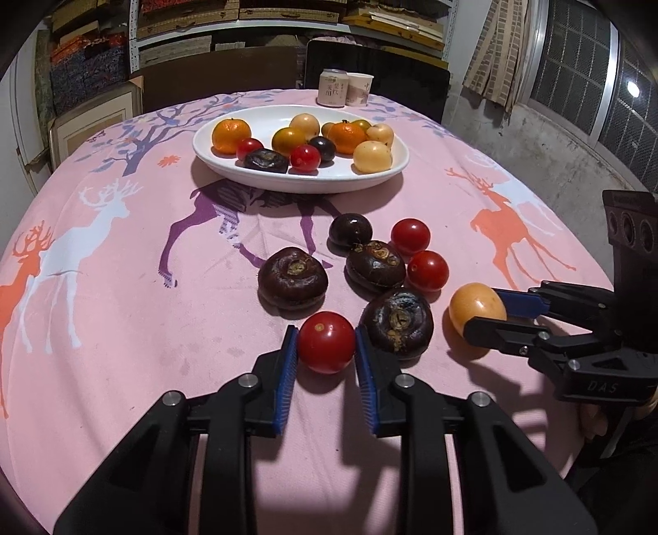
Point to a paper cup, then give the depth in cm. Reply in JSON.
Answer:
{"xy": [359, 89], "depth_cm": 47.7}

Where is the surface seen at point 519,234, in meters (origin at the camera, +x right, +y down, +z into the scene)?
(0.247, -0.046, 0.249)

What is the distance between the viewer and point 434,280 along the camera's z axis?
0.518 feet

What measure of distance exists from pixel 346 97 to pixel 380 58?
98.5 cm

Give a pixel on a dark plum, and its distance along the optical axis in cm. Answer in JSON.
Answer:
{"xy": [350, 231], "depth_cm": 17.7}

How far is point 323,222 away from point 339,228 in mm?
30

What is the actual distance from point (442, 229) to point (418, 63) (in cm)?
158.2

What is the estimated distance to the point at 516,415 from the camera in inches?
4.36

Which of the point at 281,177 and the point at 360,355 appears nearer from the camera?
the point at 360,355

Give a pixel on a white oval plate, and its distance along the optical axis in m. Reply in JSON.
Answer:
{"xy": [386, 175], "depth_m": 0.212}

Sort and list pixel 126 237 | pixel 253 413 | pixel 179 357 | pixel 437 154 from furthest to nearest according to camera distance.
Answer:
pixel 437 154, pixel 126 237, pixel 179 357, pixel 253 413

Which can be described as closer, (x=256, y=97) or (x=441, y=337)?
(x=441, y=337)

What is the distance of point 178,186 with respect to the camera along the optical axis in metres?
0.23

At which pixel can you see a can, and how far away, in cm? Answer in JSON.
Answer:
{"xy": [330, 89], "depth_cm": 45.2}

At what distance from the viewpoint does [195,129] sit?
1.132ft

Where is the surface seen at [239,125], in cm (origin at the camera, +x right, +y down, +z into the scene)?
(-9.6, -16.4, 24.0)

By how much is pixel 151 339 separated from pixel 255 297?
7.3cm

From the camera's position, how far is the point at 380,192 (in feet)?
0.83

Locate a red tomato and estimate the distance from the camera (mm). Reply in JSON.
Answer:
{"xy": [326, 348], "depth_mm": 106}

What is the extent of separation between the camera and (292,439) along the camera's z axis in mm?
103

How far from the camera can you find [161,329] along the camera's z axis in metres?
0.13

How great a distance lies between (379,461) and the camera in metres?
0.10
